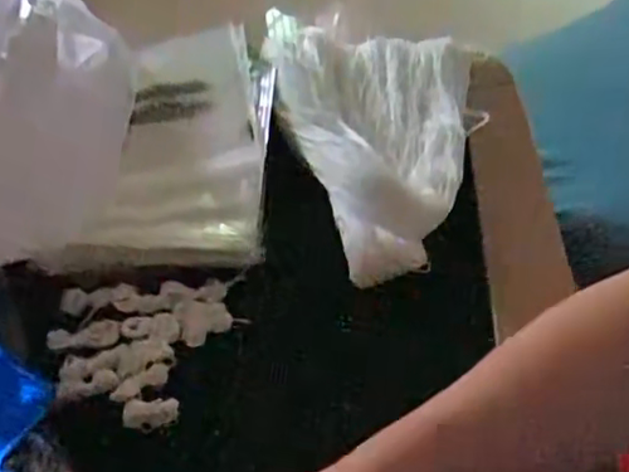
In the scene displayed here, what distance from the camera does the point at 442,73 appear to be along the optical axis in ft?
1.963

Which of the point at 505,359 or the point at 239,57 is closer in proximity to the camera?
the point at 505,359

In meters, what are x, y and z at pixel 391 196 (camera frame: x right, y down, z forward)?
(0.050, -0.024, 0.483)

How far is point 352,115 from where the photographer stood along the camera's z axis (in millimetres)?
569

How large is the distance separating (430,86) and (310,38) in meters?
0.114

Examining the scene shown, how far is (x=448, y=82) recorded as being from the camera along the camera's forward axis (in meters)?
0.594

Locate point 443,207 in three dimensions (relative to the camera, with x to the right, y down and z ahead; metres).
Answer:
(0.084, -0.018, 0.488)

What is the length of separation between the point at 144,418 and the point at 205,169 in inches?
7.23

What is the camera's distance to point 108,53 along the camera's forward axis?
63.5cm

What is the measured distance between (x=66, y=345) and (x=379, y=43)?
34.4cm

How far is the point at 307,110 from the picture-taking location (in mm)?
565

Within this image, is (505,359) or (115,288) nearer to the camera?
(505,359)

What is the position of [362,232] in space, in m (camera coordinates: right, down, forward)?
(0.031, -0.002, 0.479)

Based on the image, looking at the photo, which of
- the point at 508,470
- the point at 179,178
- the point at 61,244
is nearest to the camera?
the point at 508,470

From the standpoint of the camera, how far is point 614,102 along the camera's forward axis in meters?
0.722

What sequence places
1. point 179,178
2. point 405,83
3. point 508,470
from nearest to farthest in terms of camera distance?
point 508,470 < point 179,178 < point 405,83

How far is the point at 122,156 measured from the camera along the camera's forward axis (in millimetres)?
555

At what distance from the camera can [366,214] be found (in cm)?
48.2

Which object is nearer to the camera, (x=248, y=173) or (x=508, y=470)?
(x=508, y=470)

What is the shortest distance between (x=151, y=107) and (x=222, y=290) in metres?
0.178

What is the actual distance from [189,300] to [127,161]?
12.5 cm

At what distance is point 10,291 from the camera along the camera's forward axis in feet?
1.581
